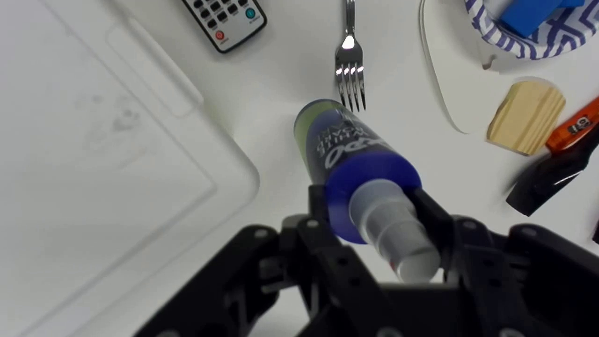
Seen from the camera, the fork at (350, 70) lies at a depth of 0.318 metres.
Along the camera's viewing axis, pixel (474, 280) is 0.089 metres out.
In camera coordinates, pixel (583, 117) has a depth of 0.363 metres.
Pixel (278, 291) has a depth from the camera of 0.122 metres.
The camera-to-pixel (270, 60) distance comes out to 0.311 metres.
